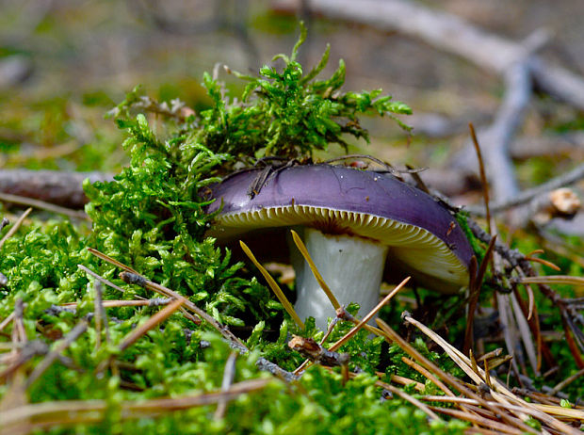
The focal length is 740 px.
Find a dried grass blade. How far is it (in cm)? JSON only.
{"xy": [273, 286], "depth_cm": 22.1}
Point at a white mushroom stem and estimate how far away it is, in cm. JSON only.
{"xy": [338, 274], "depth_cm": 22.9}
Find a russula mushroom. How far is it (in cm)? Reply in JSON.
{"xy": [347, 232], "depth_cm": 22.7}
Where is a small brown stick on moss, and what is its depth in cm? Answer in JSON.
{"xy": [476, 294], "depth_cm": 23.9}
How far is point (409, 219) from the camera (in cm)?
20.4
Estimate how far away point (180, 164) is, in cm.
22.0
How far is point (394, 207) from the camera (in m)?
0.202
